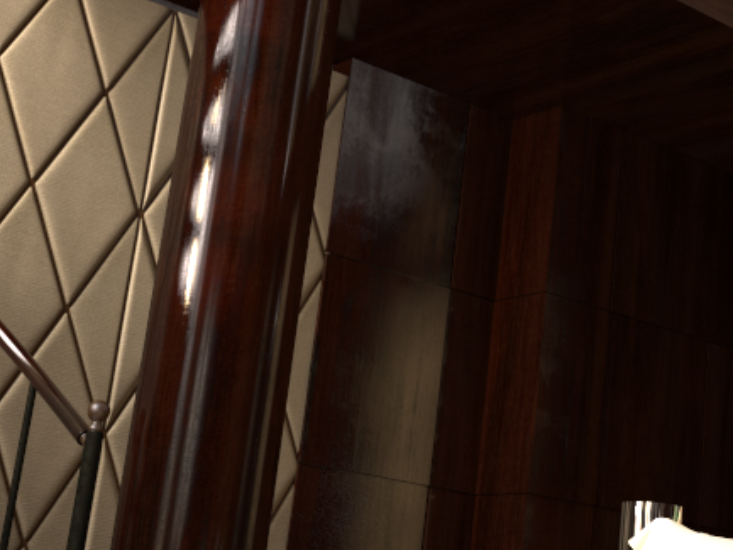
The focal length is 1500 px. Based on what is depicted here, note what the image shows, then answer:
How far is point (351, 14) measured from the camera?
13.8 feet

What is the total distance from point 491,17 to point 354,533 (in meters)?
1.50

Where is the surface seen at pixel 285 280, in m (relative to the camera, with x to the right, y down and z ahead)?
(-0.17, 0.01, 3.16)

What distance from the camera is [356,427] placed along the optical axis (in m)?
4.35

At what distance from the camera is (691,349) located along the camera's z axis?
487 cm

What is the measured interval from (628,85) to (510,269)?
69 centimetres

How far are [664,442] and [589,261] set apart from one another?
64 centimetres

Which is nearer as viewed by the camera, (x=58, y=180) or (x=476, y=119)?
(x=58, y=180)

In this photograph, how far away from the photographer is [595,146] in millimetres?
4732

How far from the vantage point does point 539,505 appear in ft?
14.4

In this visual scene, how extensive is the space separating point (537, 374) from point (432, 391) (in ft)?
1.05

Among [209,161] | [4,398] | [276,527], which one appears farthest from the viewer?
[276,527]

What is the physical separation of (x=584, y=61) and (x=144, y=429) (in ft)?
6.20

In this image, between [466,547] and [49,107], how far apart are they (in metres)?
1.77

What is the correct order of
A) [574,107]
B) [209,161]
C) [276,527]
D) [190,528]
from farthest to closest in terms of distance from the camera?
[574,107] → [276,527] → [209,161] → [190,528]

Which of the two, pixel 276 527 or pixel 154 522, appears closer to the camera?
pixel 154 522

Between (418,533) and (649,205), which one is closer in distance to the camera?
(418,533)

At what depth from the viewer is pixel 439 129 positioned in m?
4.68

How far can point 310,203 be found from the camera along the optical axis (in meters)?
3.26

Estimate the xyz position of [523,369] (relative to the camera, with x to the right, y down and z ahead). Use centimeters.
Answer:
(48, 29, 452)

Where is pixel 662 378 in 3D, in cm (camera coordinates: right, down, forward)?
(95, 33, 477)

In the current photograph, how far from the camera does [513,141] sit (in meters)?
4.83

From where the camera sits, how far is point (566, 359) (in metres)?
4.53
